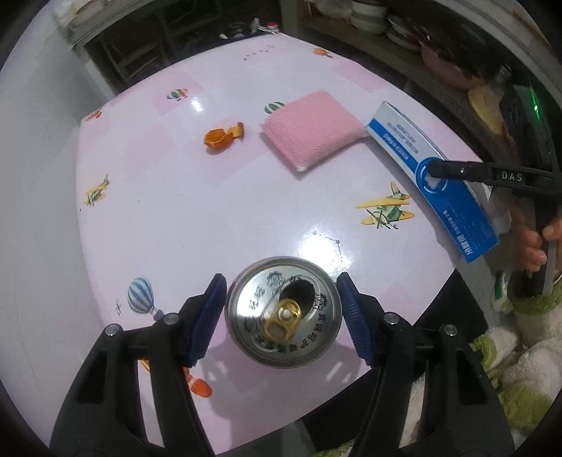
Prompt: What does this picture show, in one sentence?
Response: It shows a gripper holding a can above a patterned table with a pink block, a small orange item and a blue and white package.

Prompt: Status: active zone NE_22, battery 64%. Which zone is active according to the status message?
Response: The active zone is NE_22.

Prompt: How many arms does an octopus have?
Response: An octopus has eight arms.

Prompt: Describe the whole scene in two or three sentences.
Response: A black gripper holds a drink can over a table with a pale cover printed with balloons and planes. A pink block, a small orange item and a long blue and white package are also on or above the table. At the right, a hand holds a black tool that reaches the package, and bowls sit on a shelf in the background.

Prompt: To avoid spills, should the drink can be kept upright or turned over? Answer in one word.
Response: Upright

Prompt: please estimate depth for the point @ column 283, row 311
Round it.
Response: 0.11 m.

